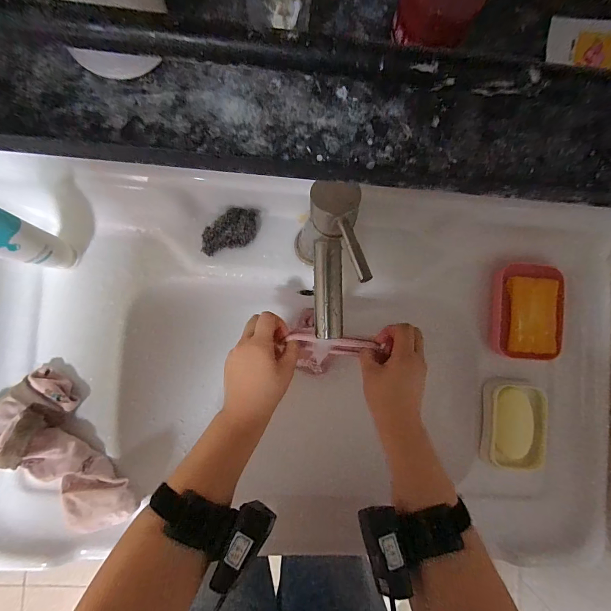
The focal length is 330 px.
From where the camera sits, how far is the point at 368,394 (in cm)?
37.6

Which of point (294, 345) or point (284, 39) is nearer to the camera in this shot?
point (284, 39)

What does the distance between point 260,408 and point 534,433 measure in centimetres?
38.0

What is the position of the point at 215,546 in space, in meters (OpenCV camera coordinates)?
(-0.079, 0.211, 0.288)

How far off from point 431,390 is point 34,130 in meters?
0.505

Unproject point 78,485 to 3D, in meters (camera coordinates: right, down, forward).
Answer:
(-0.276, 0.220, 0.403)

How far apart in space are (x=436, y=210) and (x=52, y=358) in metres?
0.543

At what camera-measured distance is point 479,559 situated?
1.004ft

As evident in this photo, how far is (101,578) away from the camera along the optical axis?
271 mm

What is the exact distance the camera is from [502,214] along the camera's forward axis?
0.428m

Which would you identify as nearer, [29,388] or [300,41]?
[300,41]

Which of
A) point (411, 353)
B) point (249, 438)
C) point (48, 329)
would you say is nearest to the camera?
point (249, 438)

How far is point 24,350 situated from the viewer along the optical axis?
41.8 cm

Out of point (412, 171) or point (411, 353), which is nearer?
point (412, 171)

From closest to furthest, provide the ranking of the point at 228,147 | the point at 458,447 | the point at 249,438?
1. the point at 228,147
2. the point at 249,438
3. the point at 458,447

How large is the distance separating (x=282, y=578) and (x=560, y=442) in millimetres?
529

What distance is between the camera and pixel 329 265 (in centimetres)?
33.9

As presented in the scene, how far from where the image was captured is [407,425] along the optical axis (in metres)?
0.356

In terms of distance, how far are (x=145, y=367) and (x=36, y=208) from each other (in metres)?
0.238

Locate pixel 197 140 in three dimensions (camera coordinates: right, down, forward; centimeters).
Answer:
(-4.7, -7.1, 14.2)

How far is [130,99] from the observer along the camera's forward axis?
5.55 inches

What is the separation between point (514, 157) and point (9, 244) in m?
0.427

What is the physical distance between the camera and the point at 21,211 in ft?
1.308
